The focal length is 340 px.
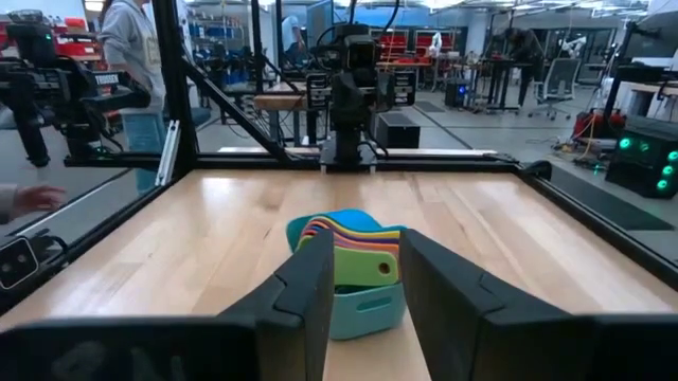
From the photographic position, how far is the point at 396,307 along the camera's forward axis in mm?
305

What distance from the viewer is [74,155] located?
76.4cm

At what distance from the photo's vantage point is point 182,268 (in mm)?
413

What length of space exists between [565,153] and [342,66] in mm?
4225

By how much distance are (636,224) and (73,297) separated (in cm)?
310.4

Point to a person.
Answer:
[132,52]

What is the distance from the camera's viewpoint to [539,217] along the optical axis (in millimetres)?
544

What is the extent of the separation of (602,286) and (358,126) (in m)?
0.500

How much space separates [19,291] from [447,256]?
472mm

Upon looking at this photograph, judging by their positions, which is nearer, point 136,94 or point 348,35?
point 348,35

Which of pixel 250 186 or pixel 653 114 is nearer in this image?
pixel 250 186

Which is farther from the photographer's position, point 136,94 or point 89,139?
point 136,94

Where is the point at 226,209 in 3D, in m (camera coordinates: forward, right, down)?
(0.572, -0.190, 0.033)

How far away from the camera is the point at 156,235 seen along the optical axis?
1.601 feet

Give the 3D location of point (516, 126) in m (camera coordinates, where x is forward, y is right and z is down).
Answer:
(5.019, 2.624, -0.932)

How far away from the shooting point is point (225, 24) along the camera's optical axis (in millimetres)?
4000

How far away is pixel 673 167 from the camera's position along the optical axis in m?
2.755

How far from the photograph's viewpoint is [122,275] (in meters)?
0.399
